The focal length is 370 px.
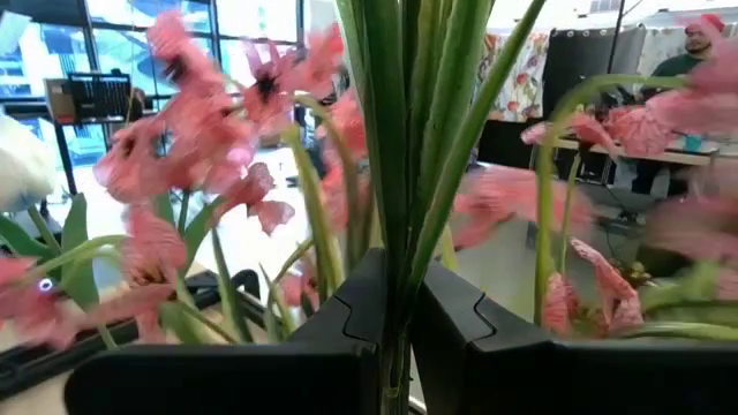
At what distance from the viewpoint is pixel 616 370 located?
0.117 ft

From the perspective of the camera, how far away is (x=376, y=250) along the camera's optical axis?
0.345 ft

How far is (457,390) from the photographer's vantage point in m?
0.064

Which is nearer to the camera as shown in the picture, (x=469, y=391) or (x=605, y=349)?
(x=605, y=349)

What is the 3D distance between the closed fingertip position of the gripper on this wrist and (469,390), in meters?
0.052

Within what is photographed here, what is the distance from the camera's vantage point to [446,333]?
0.067m

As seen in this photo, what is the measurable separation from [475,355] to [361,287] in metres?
0.029

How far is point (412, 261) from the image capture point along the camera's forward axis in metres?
0.086

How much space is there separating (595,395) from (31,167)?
261 millimetres

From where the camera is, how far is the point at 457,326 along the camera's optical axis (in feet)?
0.208

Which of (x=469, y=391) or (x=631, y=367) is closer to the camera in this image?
(x=631, y=367)

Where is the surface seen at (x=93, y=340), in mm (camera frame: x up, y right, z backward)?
(-184, -366, -497)

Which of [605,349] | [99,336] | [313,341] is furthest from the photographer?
[99,336]

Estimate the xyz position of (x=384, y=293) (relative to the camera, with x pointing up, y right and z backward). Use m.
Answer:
(-0.019, 0.004, -0.078)

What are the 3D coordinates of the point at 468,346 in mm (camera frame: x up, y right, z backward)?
(-22, 16, -58)

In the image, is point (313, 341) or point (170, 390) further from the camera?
point (313, 341)

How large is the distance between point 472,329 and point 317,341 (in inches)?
1.00

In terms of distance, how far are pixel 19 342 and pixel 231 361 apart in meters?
0.647

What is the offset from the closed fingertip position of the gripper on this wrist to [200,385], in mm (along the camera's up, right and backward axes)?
(1, -27, 73)

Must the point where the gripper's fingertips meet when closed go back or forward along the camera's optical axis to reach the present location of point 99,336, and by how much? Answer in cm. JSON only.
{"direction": "forward", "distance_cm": 39.6}

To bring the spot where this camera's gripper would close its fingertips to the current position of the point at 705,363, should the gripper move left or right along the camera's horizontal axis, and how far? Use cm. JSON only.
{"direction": "right", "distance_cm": 2.2}

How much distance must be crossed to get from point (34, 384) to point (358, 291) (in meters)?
0.571

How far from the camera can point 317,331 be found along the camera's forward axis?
0.061 meters

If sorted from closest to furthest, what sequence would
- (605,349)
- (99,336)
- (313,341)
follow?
(605,349) → (313,341) → (99,336)

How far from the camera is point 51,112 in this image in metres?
3.127

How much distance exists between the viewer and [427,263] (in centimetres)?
8.6
